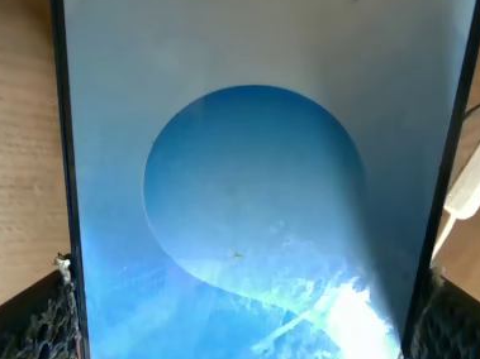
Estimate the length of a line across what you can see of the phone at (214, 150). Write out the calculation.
Actual size ≈ 7.0 cm
Edge pixels: (65, 150), (454, 150)
Apparent size = 454 - 65 = 389 px
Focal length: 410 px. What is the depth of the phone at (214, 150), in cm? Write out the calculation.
Distance = focal length × actual size / apparent size = 410 × 7.0 / 389 = 7.4 cm
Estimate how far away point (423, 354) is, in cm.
9.3
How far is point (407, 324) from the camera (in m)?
0.085
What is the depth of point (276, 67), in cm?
7.0
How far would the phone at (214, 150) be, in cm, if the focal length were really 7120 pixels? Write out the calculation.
Distance = focal length × actual size / apparent size = 7120 × 7.0 / 389 = 128.1 cm
